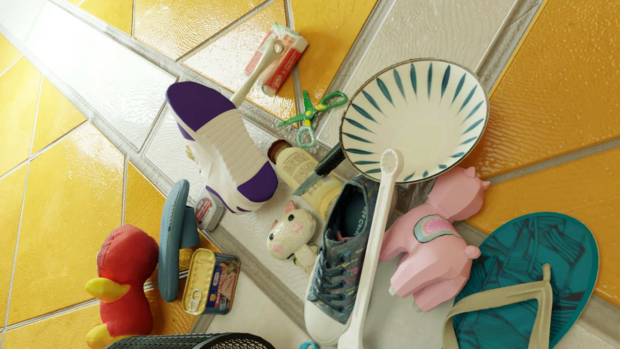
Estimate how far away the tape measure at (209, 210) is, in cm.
77.5
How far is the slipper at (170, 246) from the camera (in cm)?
76.9
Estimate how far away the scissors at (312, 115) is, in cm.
68.9
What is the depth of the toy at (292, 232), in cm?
64.1
